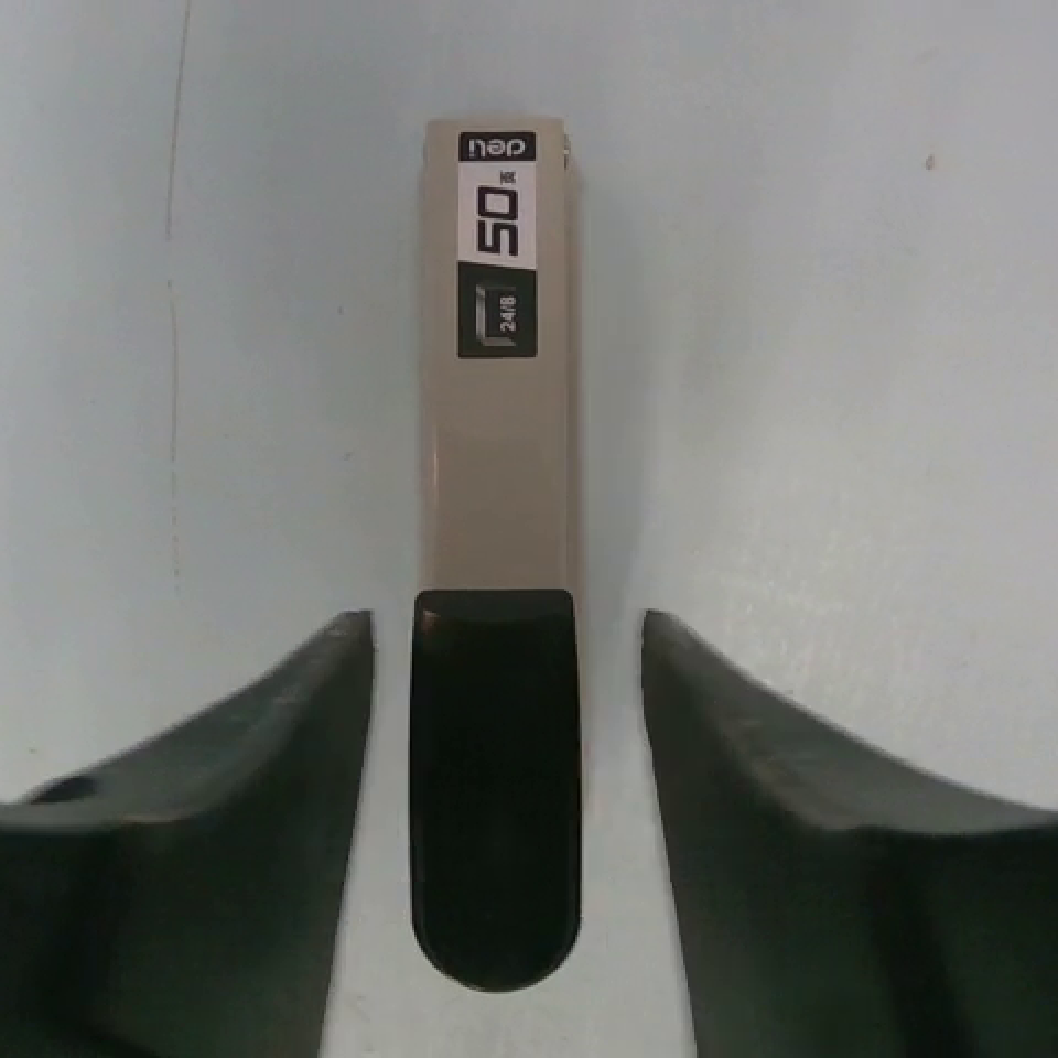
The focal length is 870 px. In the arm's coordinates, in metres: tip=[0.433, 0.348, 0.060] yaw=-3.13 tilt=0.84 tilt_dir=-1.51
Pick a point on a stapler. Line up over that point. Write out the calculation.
Stapler: pixel (499, 419)
Going straight down, the gripper lands at: (505, 632)
Error right in the image ≈ -0.001 m
Error up in the image ≈ 0.037 m
Image right, in the arm's axes = (cos(yaw), sin(yaw)) = (cos(-3.13), sin(-3.13)) = (-1.000, -0.012)
Image up, in the arm's axes = (-sin(yaw), cos(yaw)) = (0.012, -1.000)
Move = error right × image right + error up × image up = -0.001 × (-1.000, -0.012) + 0.037 × (0.012, -1.000) = (0.001, -0.037) m
New position = tip + move = (0.433, 0.348) + (0.001, -0.037) = (0.434, 0.311) m
Length of the move = √(0.001² + (-0.037)²) = 0.037 m
Lined up already (within 0.02 m)? 0.037 ≥ 0.02, so no
